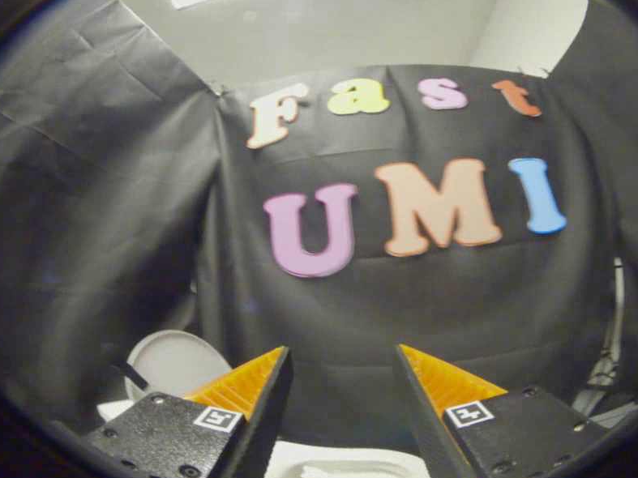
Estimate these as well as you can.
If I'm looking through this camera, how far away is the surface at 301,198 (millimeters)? 719 millimeters
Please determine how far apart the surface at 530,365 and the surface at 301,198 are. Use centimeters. 84.2 centimeters
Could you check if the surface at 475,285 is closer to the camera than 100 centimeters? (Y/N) Y
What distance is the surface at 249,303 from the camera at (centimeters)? 65.6 centimeters
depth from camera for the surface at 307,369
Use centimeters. 56.6 centimeters
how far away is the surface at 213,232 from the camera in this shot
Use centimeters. 73.4 centimeters
